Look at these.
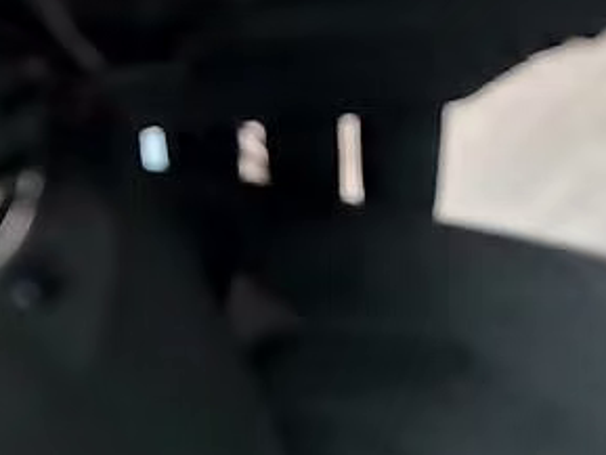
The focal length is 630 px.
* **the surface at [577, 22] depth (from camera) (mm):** 63
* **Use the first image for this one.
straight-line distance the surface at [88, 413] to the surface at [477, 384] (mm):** 54
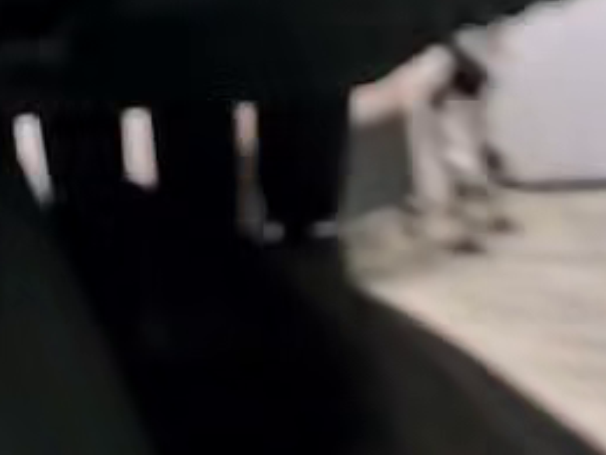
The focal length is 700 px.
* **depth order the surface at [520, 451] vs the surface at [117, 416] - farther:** surface at [520, 451]
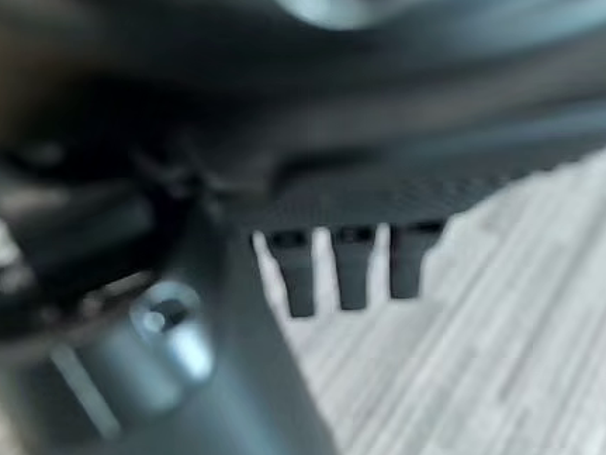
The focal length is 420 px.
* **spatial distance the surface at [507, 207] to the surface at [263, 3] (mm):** 661
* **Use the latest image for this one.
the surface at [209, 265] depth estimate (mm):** 62
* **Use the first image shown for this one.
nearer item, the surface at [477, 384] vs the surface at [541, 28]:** surface at [541, 28]
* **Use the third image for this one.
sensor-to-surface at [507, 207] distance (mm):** 623
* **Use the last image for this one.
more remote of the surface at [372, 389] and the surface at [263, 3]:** surface at [372, 389]
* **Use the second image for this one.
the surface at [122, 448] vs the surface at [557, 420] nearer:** surface at [122, 448]
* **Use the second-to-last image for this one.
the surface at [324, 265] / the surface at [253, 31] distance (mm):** 54
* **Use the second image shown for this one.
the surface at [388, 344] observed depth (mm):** 101
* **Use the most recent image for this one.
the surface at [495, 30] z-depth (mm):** 44
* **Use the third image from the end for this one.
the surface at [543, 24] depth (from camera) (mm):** 63
